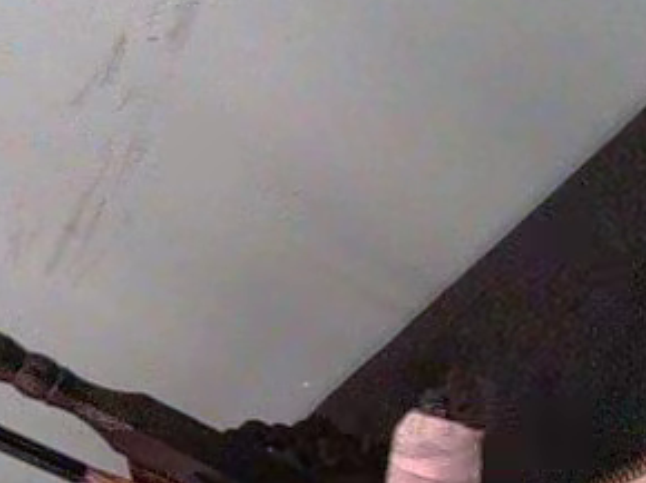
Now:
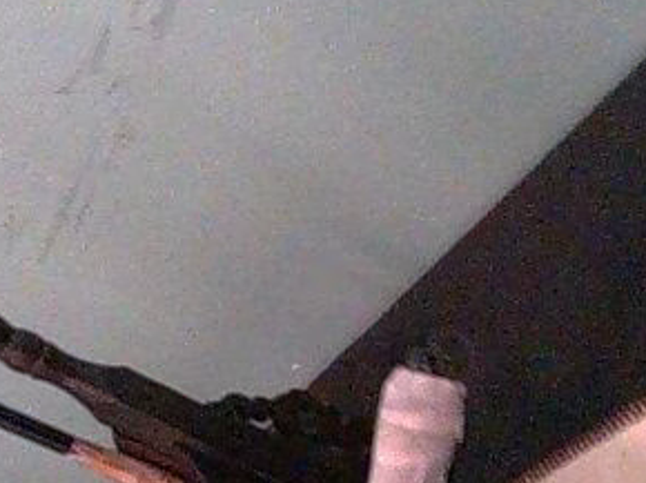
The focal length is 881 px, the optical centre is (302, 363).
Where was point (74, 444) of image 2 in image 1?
[87, 472]
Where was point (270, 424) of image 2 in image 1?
[289, 452]
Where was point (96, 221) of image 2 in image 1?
[105, 236]
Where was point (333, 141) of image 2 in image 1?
[350, 157]
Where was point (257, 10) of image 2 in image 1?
[276, 22]
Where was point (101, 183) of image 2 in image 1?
[111, 197]
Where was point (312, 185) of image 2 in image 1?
[328, 202]
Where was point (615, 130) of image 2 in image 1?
[643, 150]
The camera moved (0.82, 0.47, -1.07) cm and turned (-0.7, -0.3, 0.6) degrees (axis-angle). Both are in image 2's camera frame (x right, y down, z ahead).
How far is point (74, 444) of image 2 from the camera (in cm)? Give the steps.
In image 1: (87, 472)
Lens distortion: small
Corrected for the turn = (87, 472) rotated by (0.7, 0.3, -0.6) degrees = (93, 463)
Shift in x = 93 - 74 = 19 px
Pixels from centre = 93 - 302 = -209 px
Depth = (focal length · move right - pixels from centre · move ahead) / shift = (881 · 0.82 - (-209) · (-1.07)) / 19 = (722.42 - 223.63) / 19 = 498.79 / 19 = 26.3 cm
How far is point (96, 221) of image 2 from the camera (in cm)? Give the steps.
In image 1: (105, 236)
Lens distortion: small
Corrected for the turn = (105, 236) rotated by (0.7, 0.3, -0.6) degrees = (108, 227)
Shift in x = 108 - 96 = 12 px
Pixels from centre = 108 - 302 = -194 px
Depth = (focal length · move right - pixels from centre · move ahead) / shift = (881 · 0.82 - (-194) · (-1.07)) / 12 = (722.42 - 207.58) / 12 = 514.84 / 12 = 42.9 cm
